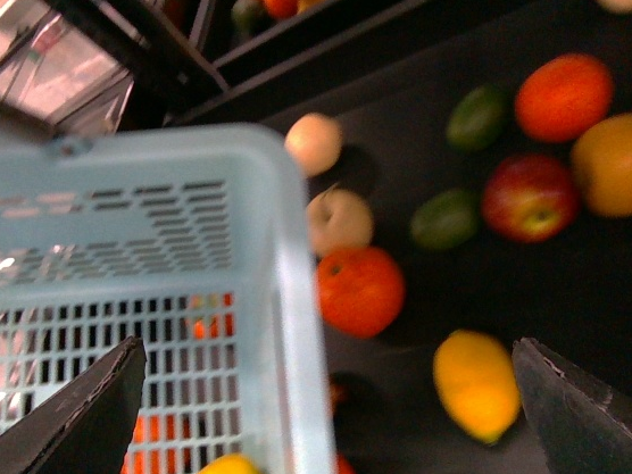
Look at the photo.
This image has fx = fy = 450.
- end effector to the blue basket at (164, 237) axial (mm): 220
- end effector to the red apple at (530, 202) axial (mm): 290
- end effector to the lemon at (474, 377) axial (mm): 193
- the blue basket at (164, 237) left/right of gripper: left
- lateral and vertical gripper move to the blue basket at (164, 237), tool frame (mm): 101 left and 88 down
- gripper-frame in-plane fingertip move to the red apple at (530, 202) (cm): 20.3 right and 9.0 down
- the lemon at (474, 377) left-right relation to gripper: right
